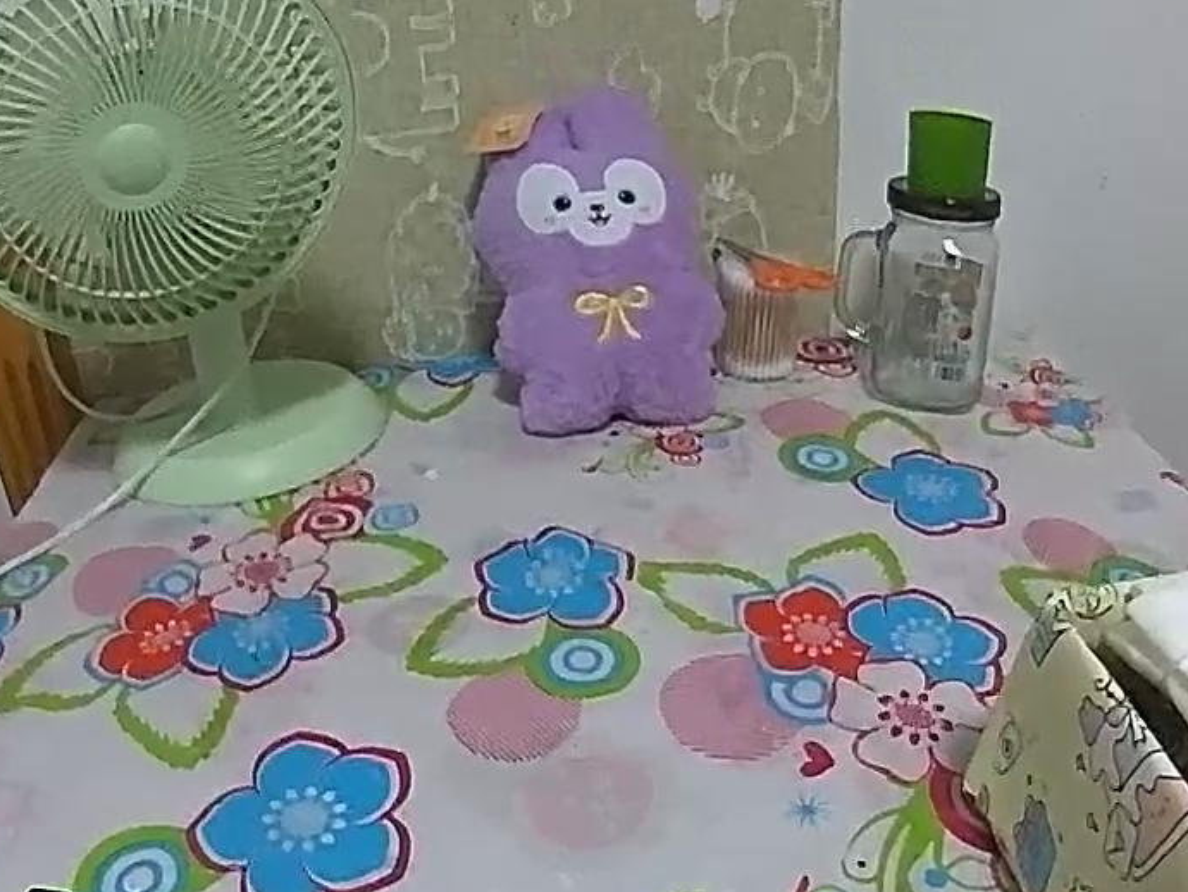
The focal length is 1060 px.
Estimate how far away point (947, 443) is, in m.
0.602
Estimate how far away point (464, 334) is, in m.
0.738
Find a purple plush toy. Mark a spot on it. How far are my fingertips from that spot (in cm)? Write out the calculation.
Where the fingertips would meet: at (538, 873), depth ≈ 13.1 cm
Purple plush toy: at (603, 281), depth ≈ 59.7 cm
Forward = object depth - fingertip depth = 59.7 - 13.1 = 46.6 cm
Right of the fingertips ≈ 3.7 cm
Down from the fingertips ≈ -21.9 cm
Distance = sqrt(forward^2 + right^2 + down^2) = sqrt(46.6^2 + 3.7^2 + (-21.9)^2) = 51.6 cm
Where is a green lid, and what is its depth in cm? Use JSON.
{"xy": [951, 155], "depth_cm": 55.4}
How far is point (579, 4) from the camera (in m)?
0.614
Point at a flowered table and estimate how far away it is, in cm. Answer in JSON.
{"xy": [458, 772], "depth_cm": 39.9}
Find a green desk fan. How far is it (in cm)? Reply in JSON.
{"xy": [142, 202], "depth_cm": 44.3}
